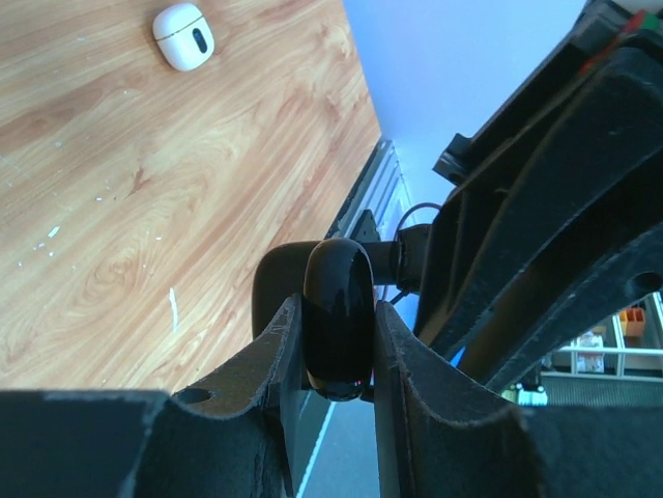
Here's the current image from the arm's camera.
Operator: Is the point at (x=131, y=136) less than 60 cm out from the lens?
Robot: Yes.
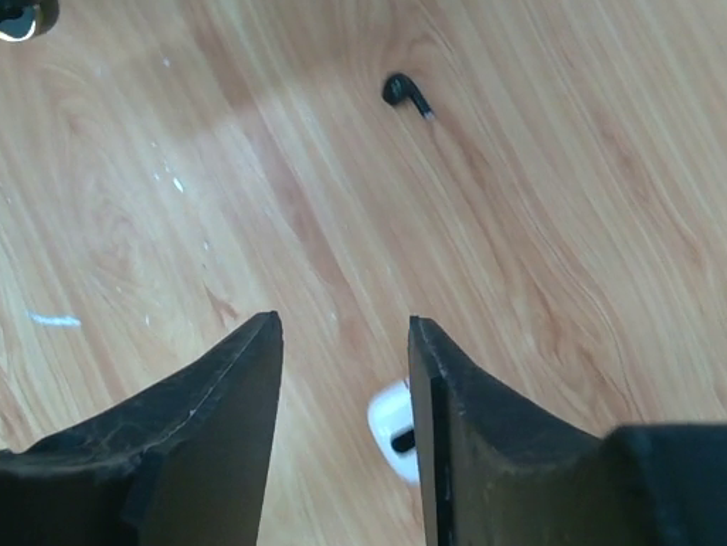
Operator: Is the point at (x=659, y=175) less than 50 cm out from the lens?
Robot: Yes.
